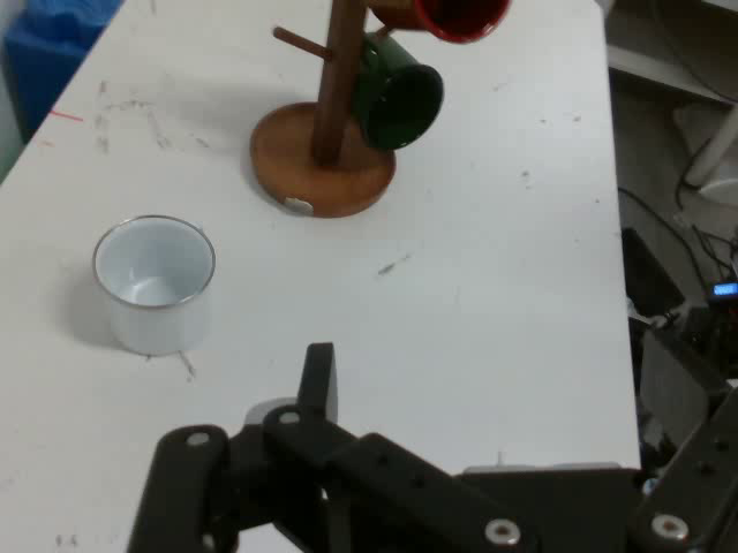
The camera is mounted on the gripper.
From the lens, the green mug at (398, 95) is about 0.636m away.
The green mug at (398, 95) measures 0.084m across.
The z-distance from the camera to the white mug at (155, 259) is 0.550m.
